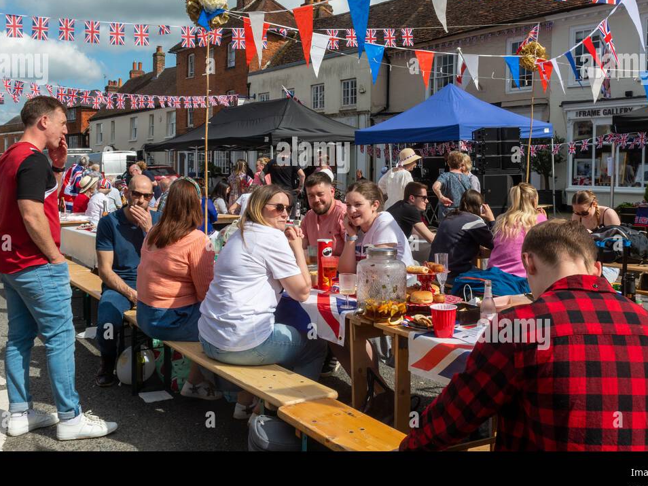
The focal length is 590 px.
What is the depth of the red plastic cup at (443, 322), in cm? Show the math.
Opposite edges: (443, 302), (443, 338)
Physical span ≈ 18.0 cm
Span in the image = 338 - 302 = 36 px
Distance from the camera = focal length · physical span / span in the image = 590 · 18.0 / 36 = 295.0 cm
